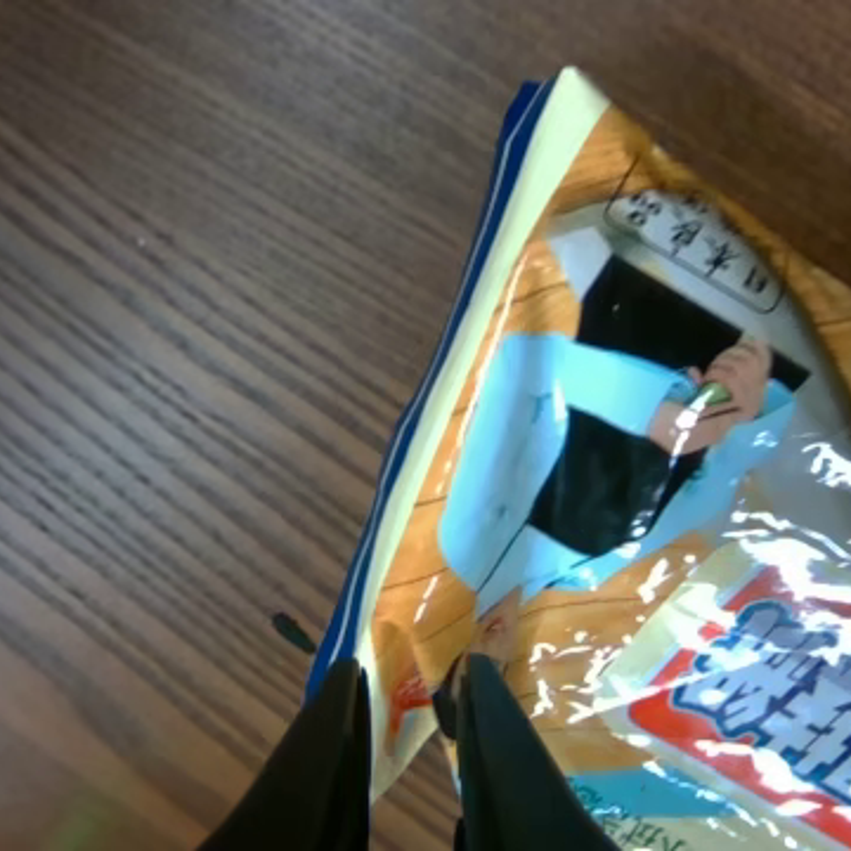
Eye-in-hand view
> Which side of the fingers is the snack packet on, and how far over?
right by 0.06 m
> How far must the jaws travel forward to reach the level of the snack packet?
0.03 m
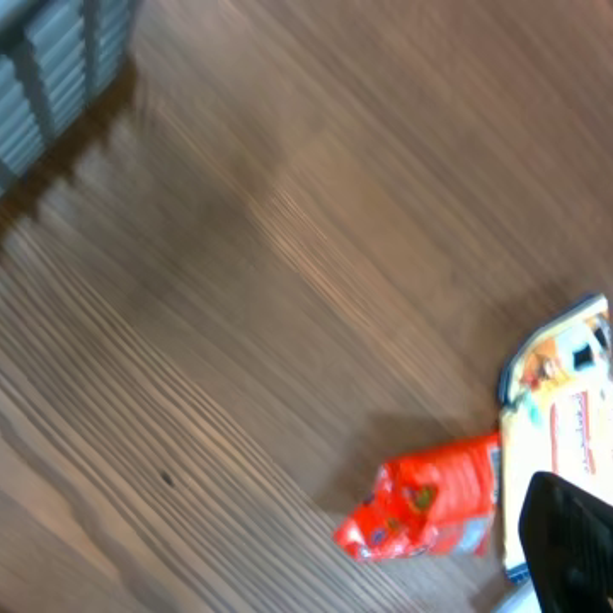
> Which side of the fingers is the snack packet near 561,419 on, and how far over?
right by 0.26 m
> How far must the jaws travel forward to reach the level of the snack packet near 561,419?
0.30 m
